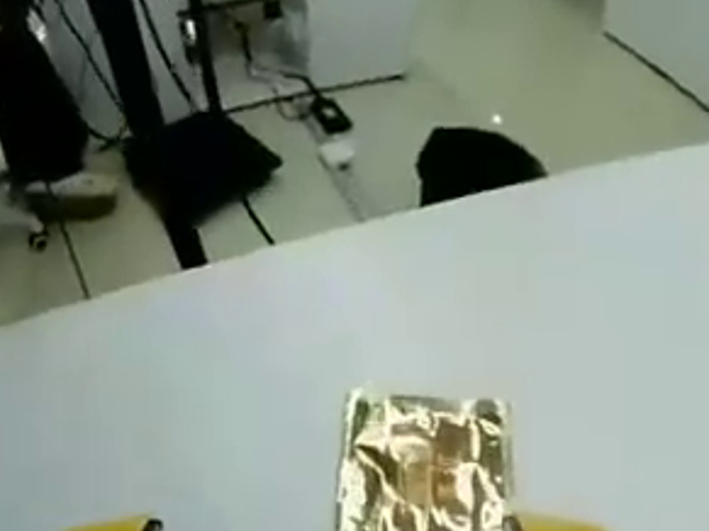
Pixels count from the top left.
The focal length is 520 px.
From where the picture was taken, the gold foil sachet @ (422,476) is about 0.171 m away.
The distance of the gold foil sachet @ (422,476) from point (291,210) is about 1.253 m.
Between point (583,303) and point (644,28), the more distant from the lens is point (644,28).
Seen from the camera, point (573,507) lies at a depth of 0.161 m.
Relative to the camera, point (551,54) sits at a depth of 2.094 m.
Measured from the camera, point (291,210) is 1.388 m away.
Point (278,252) lies at roughly 0.242 m from the camera.
